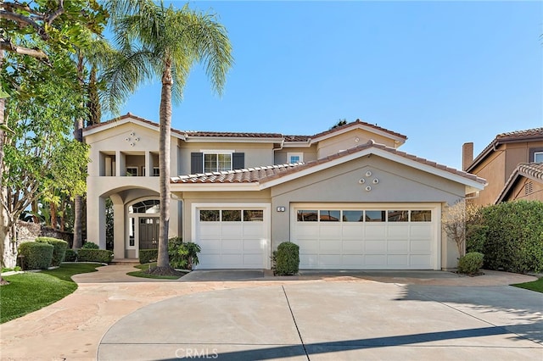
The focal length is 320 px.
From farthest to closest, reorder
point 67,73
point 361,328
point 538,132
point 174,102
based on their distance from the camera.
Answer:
point 538,132, point 174,102, point 361,328, point 67,73

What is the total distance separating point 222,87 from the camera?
12.6 meters

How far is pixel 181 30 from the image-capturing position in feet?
37.0

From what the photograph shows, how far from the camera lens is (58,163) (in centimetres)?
1179

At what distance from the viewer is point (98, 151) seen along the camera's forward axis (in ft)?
59.7

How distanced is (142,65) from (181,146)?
275 inches

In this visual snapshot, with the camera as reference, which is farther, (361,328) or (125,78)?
(125,78)

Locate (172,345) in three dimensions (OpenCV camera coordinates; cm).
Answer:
(-148, 247, 480)

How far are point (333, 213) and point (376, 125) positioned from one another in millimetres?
8926

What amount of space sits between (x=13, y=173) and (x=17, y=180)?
18.6 inches

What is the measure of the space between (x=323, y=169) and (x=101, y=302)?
26.8ft

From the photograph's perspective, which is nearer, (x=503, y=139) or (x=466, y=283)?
(x=466, y=283)

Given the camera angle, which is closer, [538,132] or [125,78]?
[125,78]

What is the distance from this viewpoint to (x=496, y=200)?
18.6m

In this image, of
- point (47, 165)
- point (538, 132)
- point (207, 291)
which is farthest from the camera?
point (538, 132)

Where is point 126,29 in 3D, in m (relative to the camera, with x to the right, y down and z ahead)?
(-5.04, -5.28, 11.21)

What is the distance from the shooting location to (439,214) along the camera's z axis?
12297mm

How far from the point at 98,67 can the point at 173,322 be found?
54.0ft

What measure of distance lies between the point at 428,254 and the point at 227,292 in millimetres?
8201

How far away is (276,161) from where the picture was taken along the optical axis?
20078 millimetres

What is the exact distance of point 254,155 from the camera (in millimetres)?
18812

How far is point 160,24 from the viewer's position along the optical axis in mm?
11156

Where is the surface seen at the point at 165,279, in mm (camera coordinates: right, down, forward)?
(-3635, 3374, 10977)
